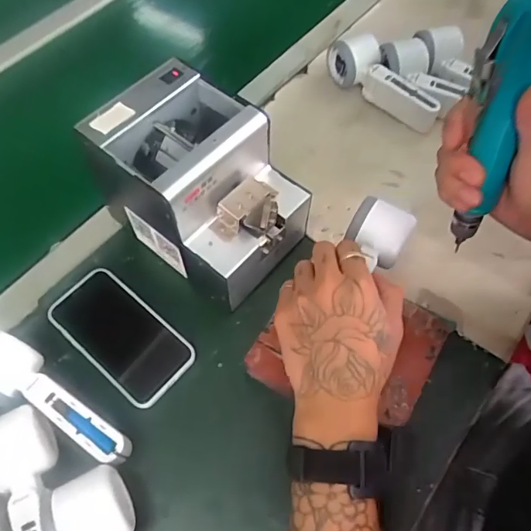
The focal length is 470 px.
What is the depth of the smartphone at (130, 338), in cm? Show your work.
Opposite edges: (72, 287), (172, 385)
True size parallel to the image plane ~ 13.8 cm
Apparent size = sqrt((172 - 72)**2 + (385 - 287)**2) = 140 px
Distance from the camera = focal length * true size / apparent size = 470 * 13.8 / 140 = 46.3 cm
